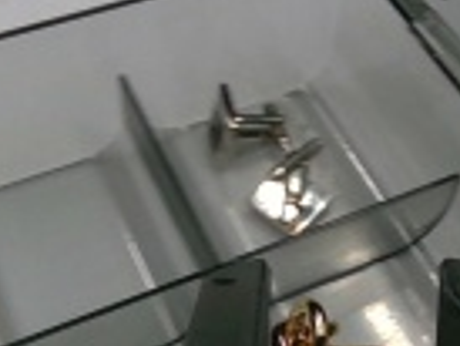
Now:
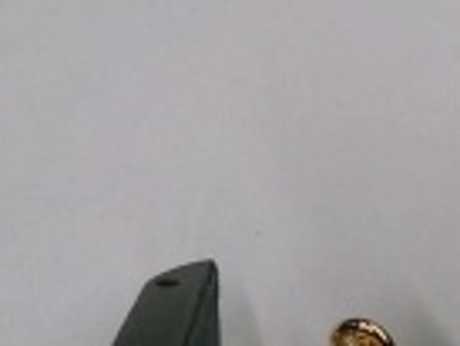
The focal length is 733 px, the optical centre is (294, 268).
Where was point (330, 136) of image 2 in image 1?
out of view
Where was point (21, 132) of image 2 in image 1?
out of view
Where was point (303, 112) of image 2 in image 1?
out of view
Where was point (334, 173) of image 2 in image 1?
out of view
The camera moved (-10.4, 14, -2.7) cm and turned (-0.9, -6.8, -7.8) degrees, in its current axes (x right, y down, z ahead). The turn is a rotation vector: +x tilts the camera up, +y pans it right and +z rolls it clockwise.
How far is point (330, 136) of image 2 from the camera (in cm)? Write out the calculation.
In image 1: out of view, so can't triangulate
Estimated depth ≈ 13.6 cm
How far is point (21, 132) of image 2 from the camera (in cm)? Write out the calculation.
In image 1: out of view, so can't triangulate
Estimated depth ≈ 13.5 cm
